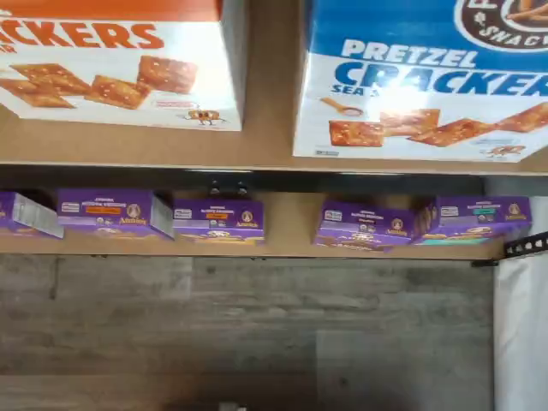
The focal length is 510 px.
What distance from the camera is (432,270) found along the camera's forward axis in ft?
3.391

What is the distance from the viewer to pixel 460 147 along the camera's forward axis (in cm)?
29.7

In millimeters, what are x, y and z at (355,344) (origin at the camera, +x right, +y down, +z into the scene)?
(145, 253, 1009)

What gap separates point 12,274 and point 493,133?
1002mm

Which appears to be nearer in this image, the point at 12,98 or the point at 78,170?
the point at 12,98

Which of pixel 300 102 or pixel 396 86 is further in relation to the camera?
pixel 300 102

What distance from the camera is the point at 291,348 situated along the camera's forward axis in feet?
3.303

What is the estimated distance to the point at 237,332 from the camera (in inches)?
39.79

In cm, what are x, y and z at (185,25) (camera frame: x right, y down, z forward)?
(-3.7, -7.3, 20.1)

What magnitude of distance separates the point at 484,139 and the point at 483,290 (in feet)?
2.693

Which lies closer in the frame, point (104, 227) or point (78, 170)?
point (78, 170)

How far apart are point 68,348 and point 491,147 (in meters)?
0.931

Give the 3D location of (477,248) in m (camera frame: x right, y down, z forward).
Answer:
(0.375, 0.065, 0.992)

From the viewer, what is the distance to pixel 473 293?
102.6cm

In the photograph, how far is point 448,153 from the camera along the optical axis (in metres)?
0.309

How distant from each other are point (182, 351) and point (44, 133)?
0.750m

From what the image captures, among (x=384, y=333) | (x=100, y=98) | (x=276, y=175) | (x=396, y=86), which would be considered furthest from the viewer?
(x=384, y=333)

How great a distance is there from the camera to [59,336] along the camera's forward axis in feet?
3.303

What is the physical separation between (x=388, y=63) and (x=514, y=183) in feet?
0.623

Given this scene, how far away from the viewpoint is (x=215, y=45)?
0.218 metres

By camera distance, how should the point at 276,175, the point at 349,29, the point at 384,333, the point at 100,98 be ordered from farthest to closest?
the point at 384,333, the point at 276,175, the point at 100,98, the point at 349,29

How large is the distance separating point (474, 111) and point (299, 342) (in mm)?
822

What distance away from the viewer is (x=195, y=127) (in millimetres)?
322
